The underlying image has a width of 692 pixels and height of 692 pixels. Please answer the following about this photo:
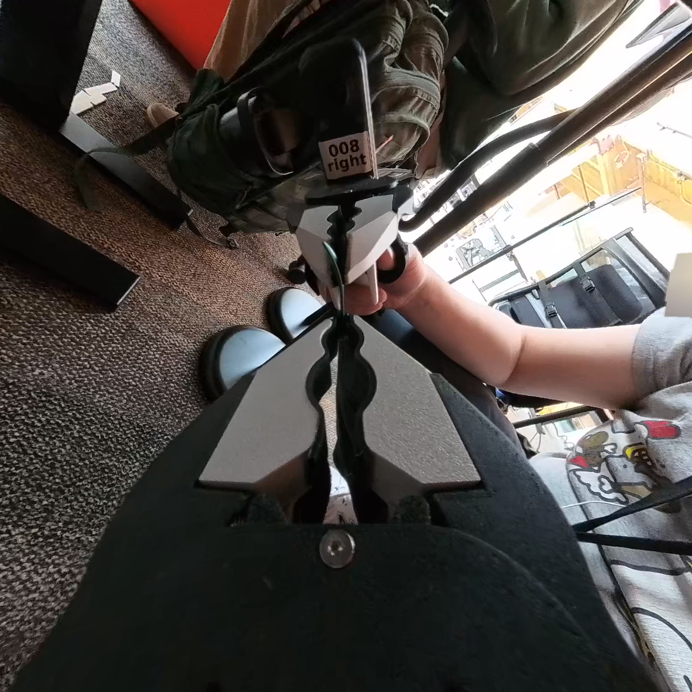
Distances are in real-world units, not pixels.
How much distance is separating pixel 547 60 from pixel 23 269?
0.971 m

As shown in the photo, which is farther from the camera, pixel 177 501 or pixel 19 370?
pixel 19 370

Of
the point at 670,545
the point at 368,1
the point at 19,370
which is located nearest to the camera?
the point at 670,545

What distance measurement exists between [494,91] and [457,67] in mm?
98

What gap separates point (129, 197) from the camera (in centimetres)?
60.0

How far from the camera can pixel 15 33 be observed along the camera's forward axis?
43.1 centimetres

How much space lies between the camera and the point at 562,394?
364 millimetres

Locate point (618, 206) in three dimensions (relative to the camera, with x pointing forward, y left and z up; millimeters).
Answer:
(4981, -4678, 2390)

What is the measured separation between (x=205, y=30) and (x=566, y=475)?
1460mm

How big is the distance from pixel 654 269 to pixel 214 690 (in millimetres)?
1706

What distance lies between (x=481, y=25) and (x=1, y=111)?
2.803 feet

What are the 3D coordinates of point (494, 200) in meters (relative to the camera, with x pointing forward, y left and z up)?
(0.374, -0.191, 0.187)

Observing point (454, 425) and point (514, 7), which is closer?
point (454, 425)

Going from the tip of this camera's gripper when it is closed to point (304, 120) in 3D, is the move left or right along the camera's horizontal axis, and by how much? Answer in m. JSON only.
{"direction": "left", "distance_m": 0.058}

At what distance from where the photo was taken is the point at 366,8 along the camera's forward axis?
0.347 metres

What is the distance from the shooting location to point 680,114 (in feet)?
13.909

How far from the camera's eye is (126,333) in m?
0.485

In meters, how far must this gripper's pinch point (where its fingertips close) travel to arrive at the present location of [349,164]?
0.158

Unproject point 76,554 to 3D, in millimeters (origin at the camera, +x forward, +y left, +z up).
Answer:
(340, 315, -244)

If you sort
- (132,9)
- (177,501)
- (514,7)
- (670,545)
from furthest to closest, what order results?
(132,9)
(514,7)
(670,545)
(177,501)

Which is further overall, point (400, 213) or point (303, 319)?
point (303, 319)

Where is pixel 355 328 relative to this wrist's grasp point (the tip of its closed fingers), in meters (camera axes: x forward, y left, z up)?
(-0.031, -0.004, -0.007)

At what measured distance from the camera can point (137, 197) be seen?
61.5 centimetres

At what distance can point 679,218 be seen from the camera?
4.371 meters

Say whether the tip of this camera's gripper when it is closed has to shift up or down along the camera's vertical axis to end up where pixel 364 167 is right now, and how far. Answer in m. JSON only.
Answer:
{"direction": "up", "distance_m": 0.133}

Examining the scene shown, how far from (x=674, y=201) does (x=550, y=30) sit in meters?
6.383

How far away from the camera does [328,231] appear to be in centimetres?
15.8
